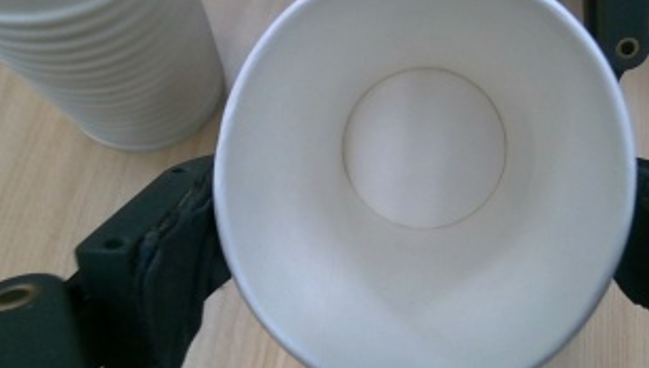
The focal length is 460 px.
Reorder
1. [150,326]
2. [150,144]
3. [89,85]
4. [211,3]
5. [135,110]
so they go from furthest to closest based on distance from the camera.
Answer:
[211,3] > [150,144] > [135,110] > [89,85] > [150,326]

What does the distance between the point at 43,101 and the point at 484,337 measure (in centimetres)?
21.9

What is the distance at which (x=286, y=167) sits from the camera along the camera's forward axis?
0.320ft

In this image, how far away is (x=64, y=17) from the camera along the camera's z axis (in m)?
0.13

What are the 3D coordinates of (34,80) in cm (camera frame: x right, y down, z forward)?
(-9.7, -3.5, 16.3)

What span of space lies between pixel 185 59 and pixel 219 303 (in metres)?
0.10

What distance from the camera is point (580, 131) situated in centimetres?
8.2

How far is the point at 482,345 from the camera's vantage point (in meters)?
0.08

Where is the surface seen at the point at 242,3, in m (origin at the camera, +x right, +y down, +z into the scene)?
(-0.042, -0.094, 0.239)

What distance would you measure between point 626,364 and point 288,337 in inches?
7.49

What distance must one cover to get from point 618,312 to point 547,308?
0.16m

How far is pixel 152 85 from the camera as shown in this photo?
0.17 meters

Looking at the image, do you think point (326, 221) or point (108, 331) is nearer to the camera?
point (108, 331)

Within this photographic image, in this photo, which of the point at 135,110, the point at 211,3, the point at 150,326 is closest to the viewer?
the point at 150,326

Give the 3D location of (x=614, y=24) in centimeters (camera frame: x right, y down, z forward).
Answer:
(6.8, -3.7, 9.9)

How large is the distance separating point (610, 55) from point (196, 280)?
103mm

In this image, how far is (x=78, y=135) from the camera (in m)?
0.22

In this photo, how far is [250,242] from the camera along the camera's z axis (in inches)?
3.35

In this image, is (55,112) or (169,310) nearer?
(169,310)

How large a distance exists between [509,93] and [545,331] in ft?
0.17

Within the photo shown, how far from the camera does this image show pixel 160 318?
0.07 m

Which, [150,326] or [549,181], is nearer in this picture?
[150,326]

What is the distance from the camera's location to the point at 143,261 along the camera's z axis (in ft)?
0.23
